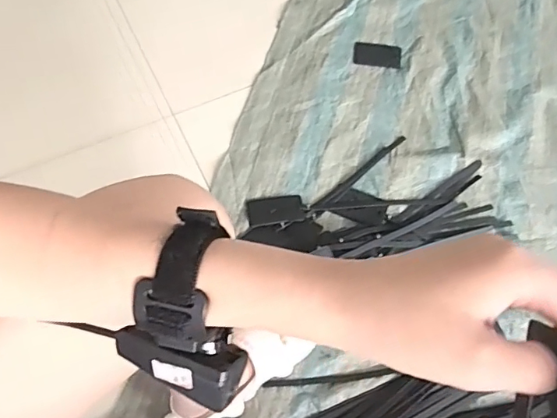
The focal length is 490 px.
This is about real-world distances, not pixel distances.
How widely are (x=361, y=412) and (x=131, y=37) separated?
4.006 feet

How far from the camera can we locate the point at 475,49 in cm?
107.0

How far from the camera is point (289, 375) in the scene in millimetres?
744

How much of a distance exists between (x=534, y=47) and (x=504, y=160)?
330 mm

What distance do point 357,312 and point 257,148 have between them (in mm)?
751

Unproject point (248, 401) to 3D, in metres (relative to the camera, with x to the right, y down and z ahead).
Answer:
(-0.043, 0.281, 0.720)

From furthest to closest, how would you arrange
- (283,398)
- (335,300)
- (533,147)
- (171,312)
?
1. (533,147)
2. (283,398)
3. (171,312)
4. (335,300)

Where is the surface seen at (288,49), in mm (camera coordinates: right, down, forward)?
(22, -347, 1068)

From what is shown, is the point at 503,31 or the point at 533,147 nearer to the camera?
the point at 533,147

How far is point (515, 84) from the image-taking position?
1.020m

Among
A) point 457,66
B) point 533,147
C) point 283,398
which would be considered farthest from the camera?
point 457,66

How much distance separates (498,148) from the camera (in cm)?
93.5

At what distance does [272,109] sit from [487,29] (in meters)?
0.539

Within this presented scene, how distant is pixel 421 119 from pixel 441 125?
0.041 metres

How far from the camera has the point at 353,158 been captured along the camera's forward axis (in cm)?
93.0

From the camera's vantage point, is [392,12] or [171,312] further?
[392,12]

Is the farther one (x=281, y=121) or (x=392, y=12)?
(x=392, y=12)

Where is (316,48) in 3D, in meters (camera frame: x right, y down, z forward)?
(0.083, -0.348, 1.065)

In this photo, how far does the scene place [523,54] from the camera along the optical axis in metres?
1.062

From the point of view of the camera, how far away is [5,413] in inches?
13.96

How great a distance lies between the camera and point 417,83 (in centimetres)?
101.9

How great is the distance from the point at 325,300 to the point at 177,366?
3.98 inches

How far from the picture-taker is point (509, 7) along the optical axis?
112.6cm
